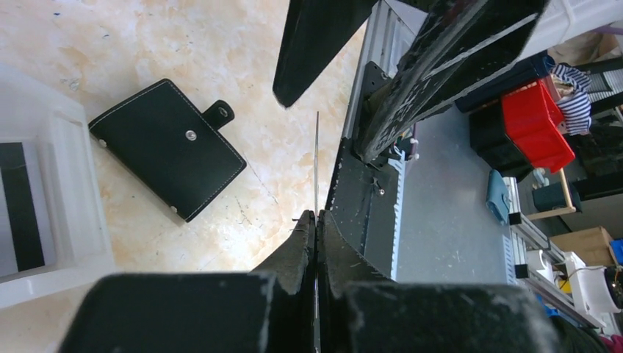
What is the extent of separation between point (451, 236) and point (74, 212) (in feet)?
1.738

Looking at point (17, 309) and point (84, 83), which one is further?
point (84, 83)

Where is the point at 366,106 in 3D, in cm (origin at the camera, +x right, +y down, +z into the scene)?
(7.6, -10.6, 48.0)

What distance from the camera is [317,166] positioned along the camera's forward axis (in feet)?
1.271

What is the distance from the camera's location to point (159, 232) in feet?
0.838

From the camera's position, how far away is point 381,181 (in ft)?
1.506

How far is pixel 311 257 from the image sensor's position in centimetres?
9.2

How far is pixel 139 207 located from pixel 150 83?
0.381 feet

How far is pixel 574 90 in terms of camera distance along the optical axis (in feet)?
2.321

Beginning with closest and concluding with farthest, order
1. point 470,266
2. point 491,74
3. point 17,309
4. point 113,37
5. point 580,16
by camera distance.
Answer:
point 491,74
point 17,309
point 113,37
point 580,16
point 470,266

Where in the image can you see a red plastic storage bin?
(547, 121)

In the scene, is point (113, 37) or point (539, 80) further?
point (539, 80)

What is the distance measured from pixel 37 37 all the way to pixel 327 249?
29.1 cm

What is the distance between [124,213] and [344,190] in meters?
0.249

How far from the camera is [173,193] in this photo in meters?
0.256

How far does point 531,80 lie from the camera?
0.647m

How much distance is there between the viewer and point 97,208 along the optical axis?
0.204 m

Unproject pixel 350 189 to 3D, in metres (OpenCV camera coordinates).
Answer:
(0.044, 0.017, 0.417)
